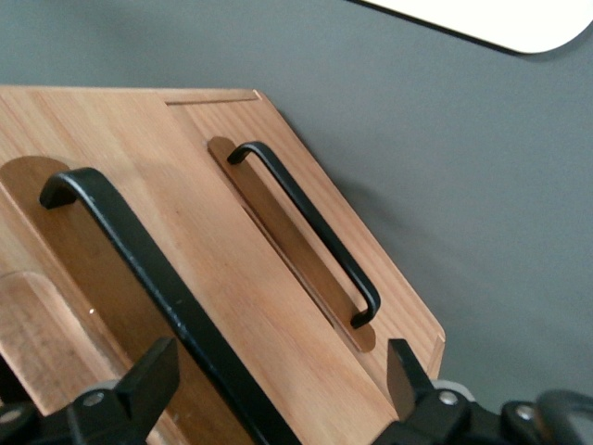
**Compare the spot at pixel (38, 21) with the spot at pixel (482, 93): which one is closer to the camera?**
spot at pixel (482, 93)

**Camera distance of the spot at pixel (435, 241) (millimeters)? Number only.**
365

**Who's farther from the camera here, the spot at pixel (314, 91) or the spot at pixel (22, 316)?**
spot at pixel (314, 91)

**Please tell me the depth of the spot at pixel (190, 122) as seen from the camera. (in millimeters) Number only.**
258

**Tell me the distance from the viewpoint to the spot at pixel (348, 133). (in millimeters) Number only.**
371

